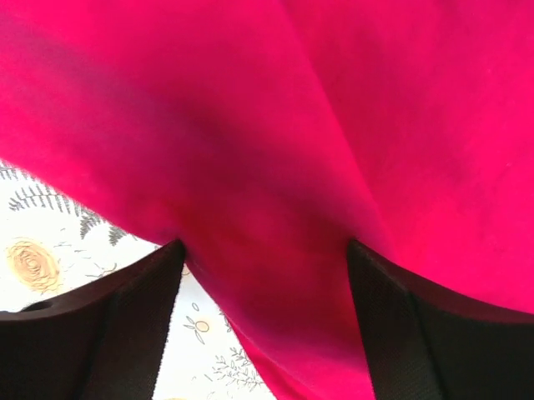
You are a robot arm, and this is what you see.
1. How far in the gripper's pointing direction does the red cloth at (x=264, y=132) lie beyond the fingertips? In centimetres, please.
2.9
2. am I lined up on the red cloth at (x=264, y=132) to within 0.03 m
nope
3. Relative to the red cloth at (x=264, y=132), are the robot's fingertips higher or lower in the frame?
lower
